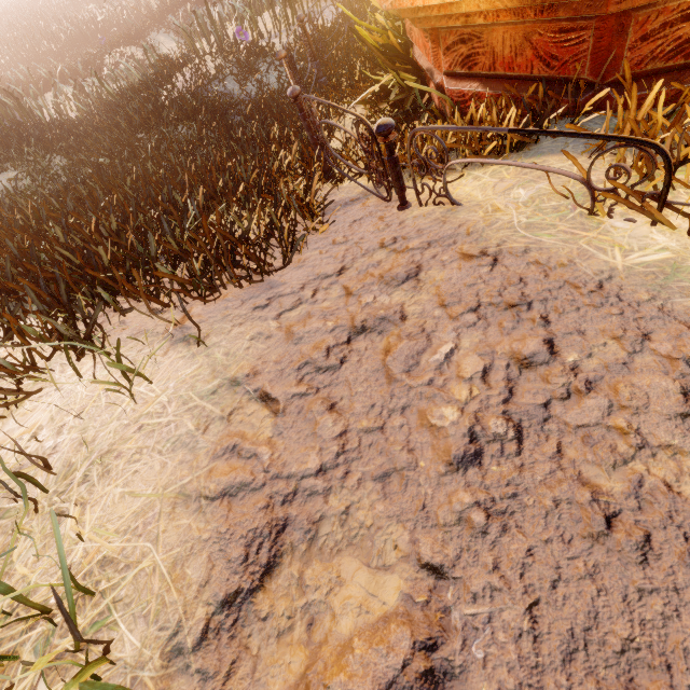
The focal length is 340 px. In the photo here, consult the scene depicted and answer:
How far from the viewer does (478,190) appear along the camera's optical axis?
2760mm

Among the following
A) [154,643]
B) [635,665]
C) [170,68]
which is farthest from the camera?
[170,68]

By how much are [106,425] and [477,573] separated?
5.77 ft

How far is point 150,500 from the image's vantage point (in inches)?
54.7

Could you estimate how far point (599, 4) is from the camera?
236 centimetres

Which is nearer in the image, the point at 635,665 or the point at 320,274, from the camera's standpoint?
the point at 635,665

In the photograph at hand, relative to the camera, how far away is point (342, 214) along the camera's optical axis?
362cm

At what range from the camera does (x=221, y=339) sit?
212cm

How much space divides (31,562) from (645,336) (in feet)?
8.03

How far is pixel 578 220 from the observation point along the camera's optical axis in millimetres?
2004

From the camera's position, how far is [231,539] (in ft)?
4.01

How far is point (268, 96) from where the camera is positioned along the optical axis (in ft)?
24.0

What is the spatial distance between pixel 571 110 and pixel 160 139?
6763mm

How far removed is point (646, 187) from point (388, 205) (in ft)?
6.50

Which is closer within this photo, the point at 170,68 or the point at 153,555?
the point at 153,555

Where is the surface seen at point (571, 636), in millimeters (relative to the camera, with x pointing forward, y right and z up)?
(827, 544, -699)

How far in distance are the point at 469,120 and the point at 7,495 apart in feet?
15.6

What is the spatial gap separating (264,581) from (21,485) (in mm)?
1022

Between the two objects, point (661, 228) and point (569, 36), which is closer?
point (661, 228)

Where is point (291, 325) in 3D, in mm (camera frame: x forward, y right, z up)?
(2090, -323, 121)

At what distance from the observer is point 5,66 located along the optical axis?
66.0 ft

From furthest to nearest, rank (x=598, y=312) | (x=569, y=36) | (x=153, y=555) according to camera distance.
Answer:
(x=569, y=36) > (x=598, y=312) > (x=153, y=555)

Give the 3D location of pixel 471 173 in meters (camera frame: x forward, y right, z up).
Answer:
(3.15, 1.16, 1.57)
